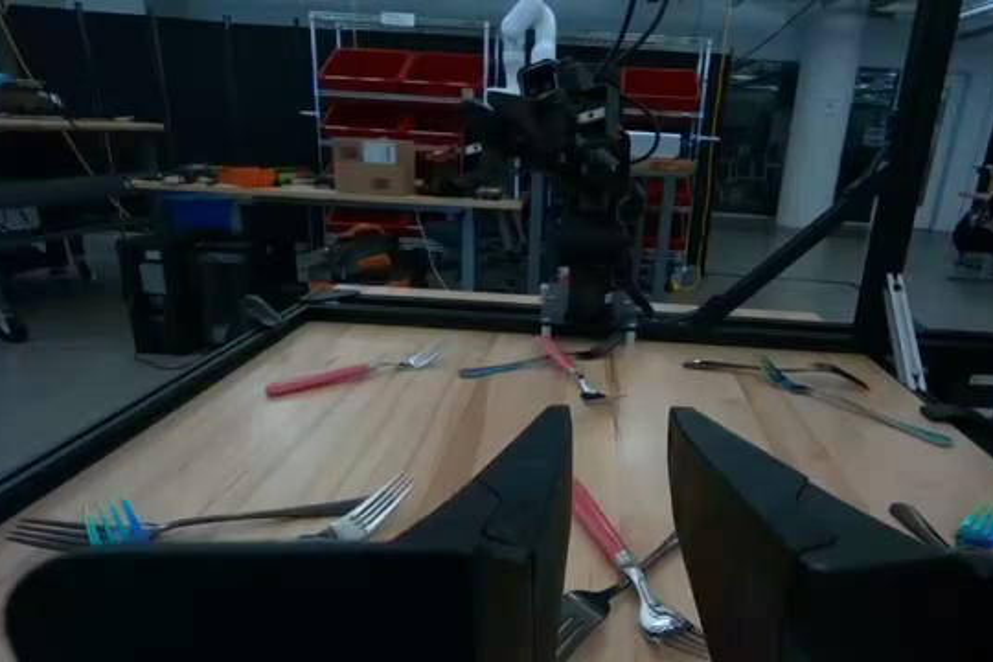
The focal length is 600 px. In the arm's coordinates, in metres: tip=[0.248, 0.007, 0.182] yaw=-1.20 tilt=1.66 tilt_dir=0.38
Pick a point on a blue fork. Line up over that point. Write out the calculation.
Blue fork: pixel (116, 530)
Spot straight below the gripper: below the picture
Gap right in the picture ≈ -0.283 m
Gap up in the picture ≈ 0.217 m
Picture right, in the arm's axes = (cos(yaw), sin(yaw)) = (cos(-1.20), sin(-1.20)) = (0.362, -0.932)
Picture up, in the arm's axes = (-sin(yaw), cos(yaw)) = (0.932, 0.362)
Move = gap right × picture right + gap up × picture up = -0.283 × (0.362, -0.932) + 0.217 × (0.932, 0.362) = (0.100, 0.342) m
New position = tip + move = (0.248, 0.007) + (0.100, 0.342) = (0.348, 0.349) m
Distance to move = √(0.100² + 0.342²) = 0.356 m
Lined up before the move (within 0.02 m)? 0.356 ≥ 0.02, so no
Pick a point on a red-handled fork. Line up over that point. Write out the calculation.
Red-handled fork: pixel (668, 627)
Spot straight below the gripper: below the picture
Gap right in the picture ≈ 0.050 m
Gap up in the picture ≈ 0.164 m
Picture right, in the arm's axes = (cos(yaw), sin(yaw)) = (cos(-1.20), sin(-1.20)) = (0.362, -0.932)
Picture up, in the arm's axes = (-sin(yaw), cos(yaw)) = (0.932, 0.362)
Move = gap right × picture right + gap up × picture up = 0.050 × (0.362, -0.932) + 0.164 × (0.932, 0.362) = (0.171, 0.013) m
New position = tip + move = (0.248, 0.007) + (0.171, 0.013) = (0.419, 0.020) m
Distance to move = √(0.171² + 0.013²) = 0.171 m
Lined up before the move (within 0.02 m)? 0.171 ≥ 0.02, so no
